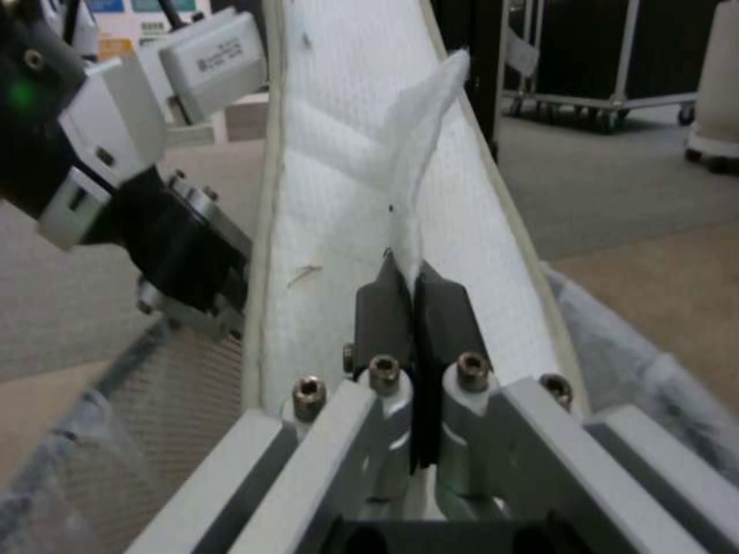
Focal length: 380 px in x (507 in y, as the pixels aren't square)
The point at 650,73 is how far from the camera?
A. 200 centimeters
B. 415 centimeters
A. 200 centimeters
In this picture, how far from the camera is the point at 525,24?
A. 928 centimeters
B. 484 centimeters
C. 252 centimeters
C. 252 centimeters
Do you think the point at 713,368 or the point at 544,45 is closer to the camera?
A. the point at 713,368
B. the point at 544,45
A. the point at 713,368
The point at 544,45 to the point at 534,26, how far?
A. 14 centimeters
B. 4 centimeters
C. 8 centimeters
A. 14 centimeters
